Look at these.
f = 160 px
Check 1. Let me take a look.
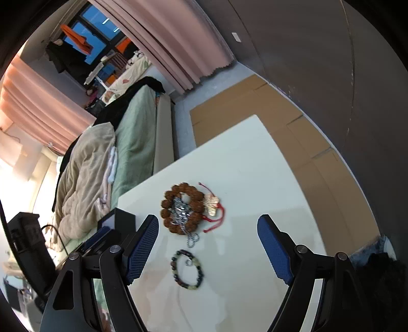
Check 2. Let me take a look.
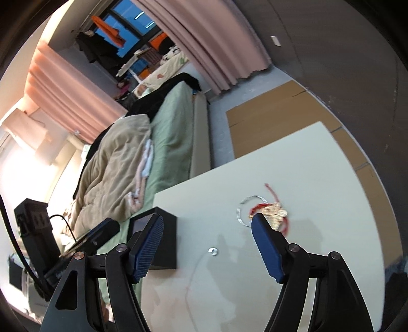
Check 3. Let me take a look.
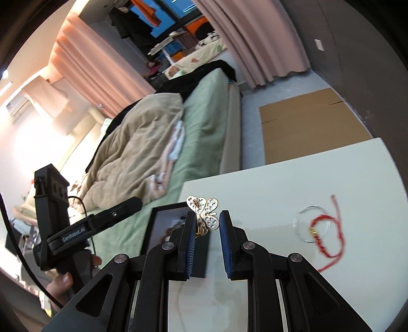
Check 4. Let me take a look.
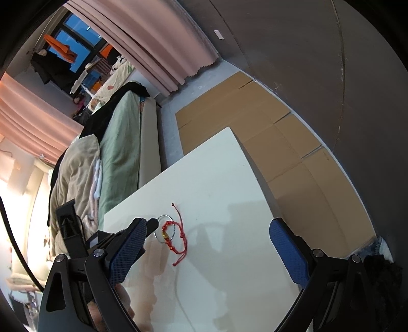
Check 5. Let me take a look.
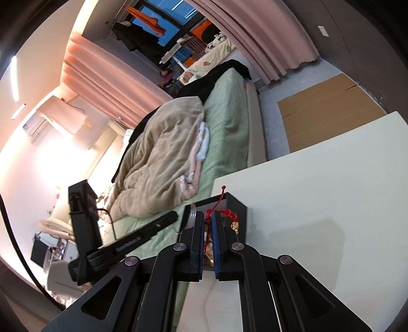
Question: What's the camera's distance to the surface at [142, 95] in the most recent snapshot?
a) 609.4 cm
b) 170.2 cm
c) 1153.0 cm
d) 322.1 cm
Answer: b)

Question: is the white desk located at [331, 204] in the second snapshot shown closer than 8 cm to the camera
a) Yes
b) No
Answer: b)

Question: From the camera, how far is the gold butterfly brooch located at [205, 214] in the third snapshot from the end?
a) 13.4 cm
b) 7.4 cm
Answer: a)

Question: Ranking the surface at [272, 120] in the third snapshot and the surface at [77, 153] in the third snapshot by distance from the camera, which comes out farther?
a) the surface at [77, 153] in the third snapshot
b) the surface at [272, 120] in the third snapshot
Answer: a)

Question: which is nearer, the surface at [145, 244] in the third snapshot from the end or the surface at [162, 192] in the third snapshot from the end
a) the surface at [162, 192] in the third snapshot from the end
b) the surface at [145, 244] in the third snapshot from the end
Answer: b)

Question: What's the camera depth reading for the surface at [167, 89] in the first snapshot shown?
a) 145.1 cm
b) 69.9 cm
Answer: a)

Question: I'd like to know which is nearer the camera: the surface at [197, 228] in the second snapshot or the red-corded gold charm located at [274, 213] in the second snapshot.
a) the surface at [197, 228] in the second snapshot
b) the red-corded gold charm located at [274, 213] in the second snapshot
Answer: b)

